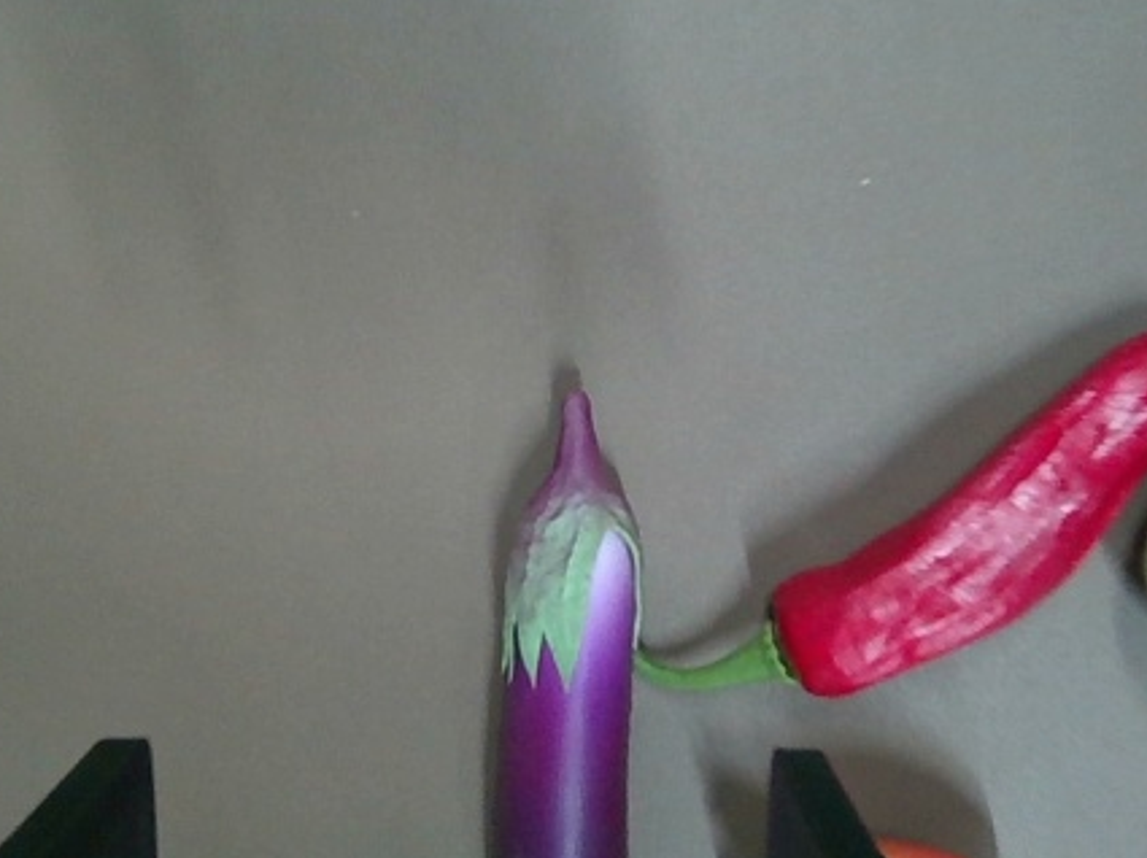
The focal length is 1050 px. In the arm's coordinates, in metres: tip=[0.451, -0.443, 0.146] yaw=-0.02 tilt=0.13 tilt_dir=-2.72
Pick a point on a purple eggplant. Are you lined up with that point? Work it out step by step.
Purple eggplant: pixel (570, 597)
Where the gripper would land: (541, 590)
Gap right in the picture ≈ 0.008 m
Gap up in the picture ≈ -0.001 m
Picture right, in the arm's axes = (cos(yaw), sin(yaw)) = (cos(-0.02), sin(-0.02)) = (1.000, -0.020)
Picture up, in the arm's axes = (-sin(yaw), cos(yaw)) = (0.020, 1.000)
Move = gap right × picture right + gap up × picture up = 0.008 × (1.000, -0.020) + (-0.001) × (0.020, 1.000) = (0.008, -0.001) m
Target = tip + move = (0.451, -0.443) + (0.008, -0.001) = (0.459, -0.444) m
Distance to move = √(0.008² + (-0.001)²) = 0.008 m
Lined up (within 0.02 m)? 0.008 < 0.02, so yes
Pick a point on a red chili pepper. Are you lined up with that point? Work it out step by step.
Red chili pepper: pixel (962, 570)
Where the gripper would land: (541, 590)
Gap right in the picture ≈ 0.108 m
Gap up in the picture ≈ 0.004 m
Picture right, in the arm's axes = (cos(yaw), sin(yaw)) = (cos(-0.02), sin(-0.02)) = (1.000, -0.020)
Picture up, in the arm's axes = (-sin(yaw), cos(yaw)) = (0.020, 1.000)
Move = gap right × picture right + gap up × picture up = 0.108 × (1.000, -0.020) + 0.004 × (0.020, 1.000) = (0.108, 0.002) m
Target = tip + move = (0.451, -0.443) + (0.108, 0.002) = (0.559, -0.441) m
Distance to move = √(0.108² + 0.002²) = 0.108 m
Lined up (within 0.02 m)? 0.108 ≥ 0.02, so no
